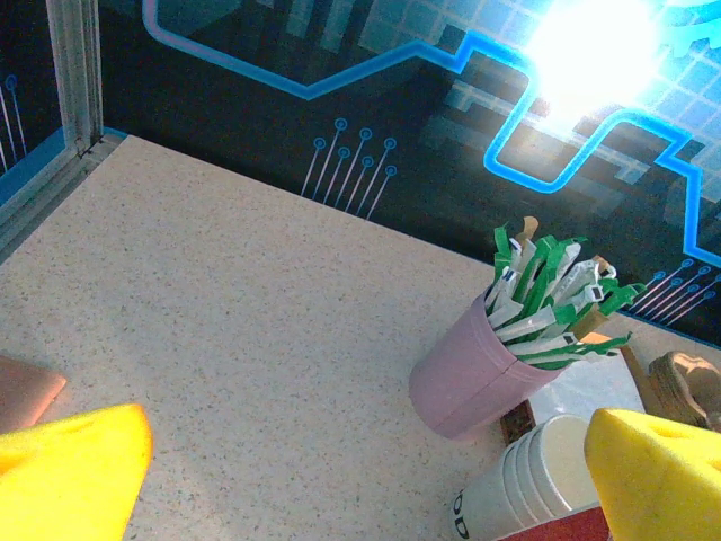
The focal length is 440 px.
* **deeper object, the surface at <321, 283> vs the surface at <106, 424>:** the surface at <321, 283>
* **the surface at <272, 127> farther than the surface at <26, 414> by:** 0.273 m
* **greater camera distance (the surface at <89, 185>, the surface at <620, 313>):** the surface at <620, 313>
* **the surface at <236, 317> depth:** 0.486 m
